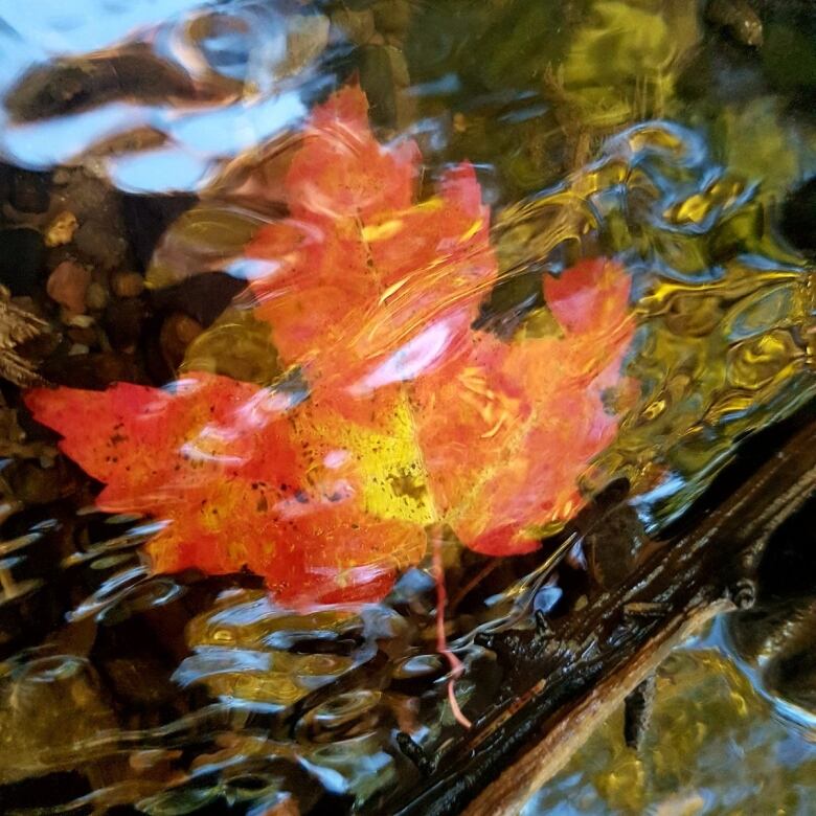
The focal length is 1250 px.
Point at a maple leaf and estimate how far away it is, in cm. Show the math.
Location: (365, 392)
Endpoints: (106, 510), (612, 263)
Apparent size = √((612 - 106)² + (510 - 263)²) = 563 px
Real size ≈ 10.7 cm
Distance = focal length · real size / apparent size = 1250 · 10.7 / 563 = 23.8 cm
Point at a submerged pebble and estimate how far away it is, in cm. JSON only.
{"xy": [69, 286], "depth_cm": 22.1}
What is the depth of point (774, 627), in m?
0.280
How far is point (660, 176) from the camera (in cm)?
25.4
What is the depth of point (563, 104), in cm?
24.7
